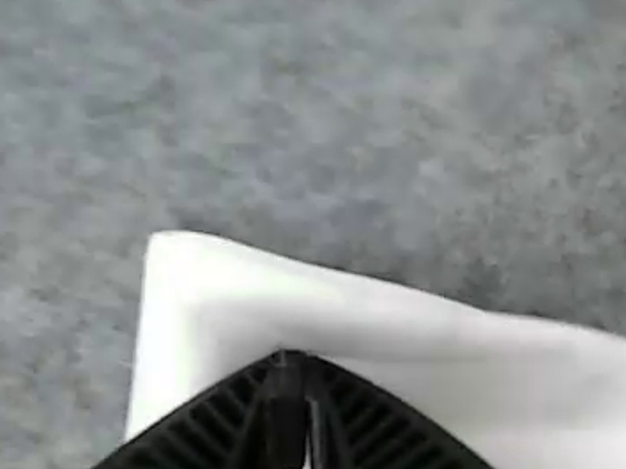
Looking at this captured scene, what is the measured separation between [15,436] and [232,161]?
55 millimetres

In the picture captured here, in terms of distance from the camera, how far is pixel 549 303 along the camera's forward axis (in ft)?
0.39

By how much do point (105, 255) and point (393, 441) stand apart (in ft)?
0.16

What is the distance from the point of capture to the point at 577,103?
0.357ft

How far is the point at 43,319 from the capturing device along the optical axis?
0.12m

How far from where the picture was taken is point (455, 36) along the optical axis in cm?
10.5

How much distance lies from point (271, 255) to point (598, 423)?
0.187 ft

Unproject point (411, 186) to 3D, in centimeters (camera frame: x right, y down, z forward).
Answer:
(1.4, -0.7, 11.2)

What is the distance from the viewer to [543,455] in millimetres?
126

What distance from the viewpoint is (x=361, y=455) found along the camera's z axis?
0.10 metres

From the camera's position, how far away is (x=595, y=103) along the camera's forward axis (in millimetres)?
109

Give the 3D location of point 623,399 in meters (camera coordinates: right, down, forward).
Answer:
(0.047, 0.025, 0.122)

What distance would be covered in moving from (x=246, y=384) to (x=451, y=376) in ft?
0.10

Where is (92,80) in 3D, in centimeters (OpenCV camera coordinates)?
(-2.9, -2.0, 10.7)

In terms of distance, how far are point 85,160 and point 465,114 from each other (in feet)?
0.17

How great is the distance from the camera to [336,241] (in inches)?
4.51

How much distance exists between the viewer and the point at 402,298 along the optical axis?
0.12 m

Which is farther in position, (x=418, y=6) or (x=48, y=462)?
(x=48, y=462)

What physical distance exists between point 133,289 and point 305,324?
25 millimetres
